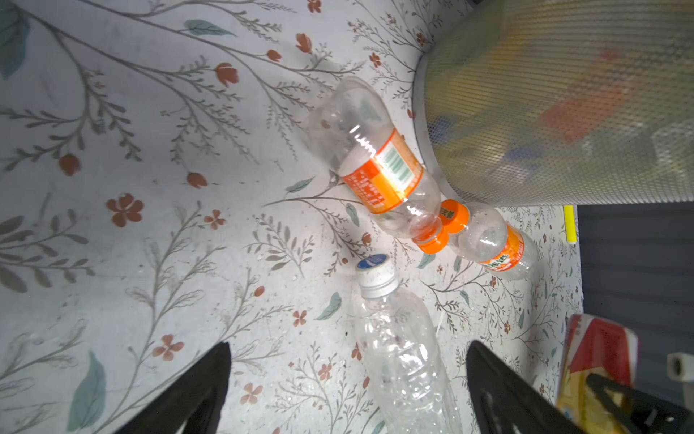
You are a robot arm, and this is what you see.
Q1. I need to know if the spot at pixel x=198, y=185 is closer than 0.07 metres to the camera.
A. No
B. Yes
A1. A. No

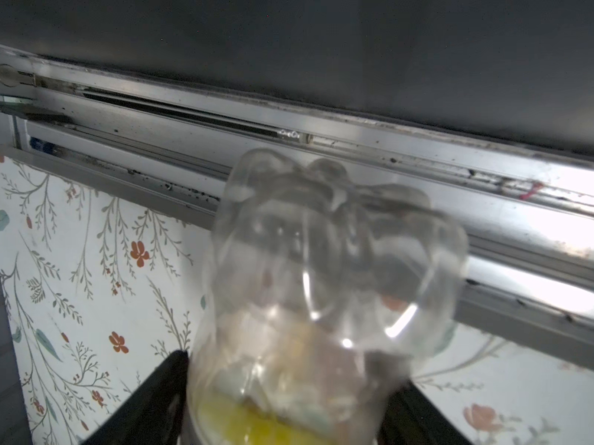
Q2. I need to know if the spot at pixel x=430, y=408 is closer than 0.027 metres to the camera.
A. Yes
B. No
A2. B. No

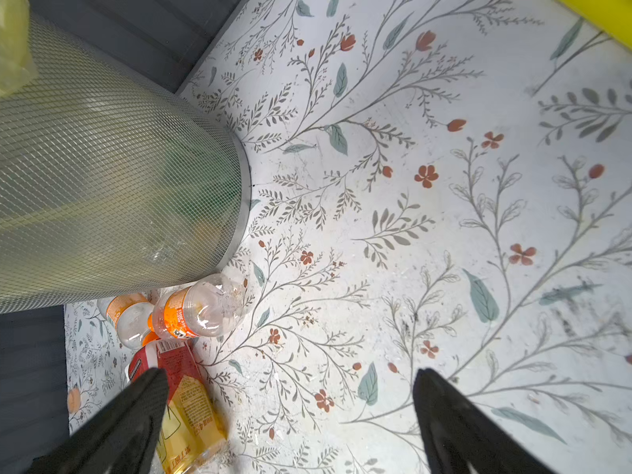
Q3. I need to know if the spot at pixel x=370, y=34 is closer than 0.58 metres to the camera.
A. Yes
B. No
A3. A. Yes

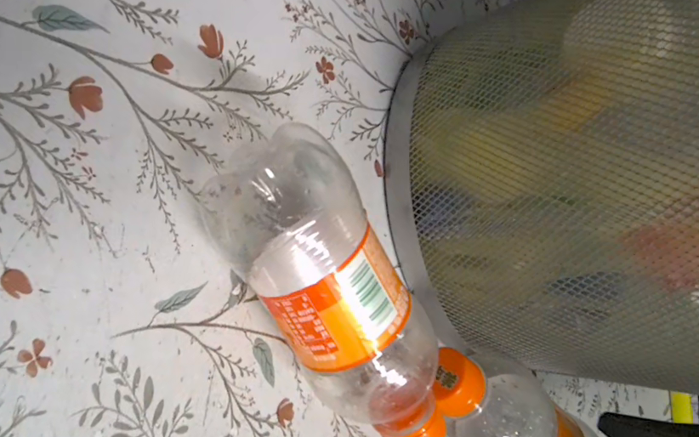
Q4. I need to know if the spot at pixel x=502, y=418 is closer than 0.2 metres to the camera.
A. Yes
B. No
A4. B. No

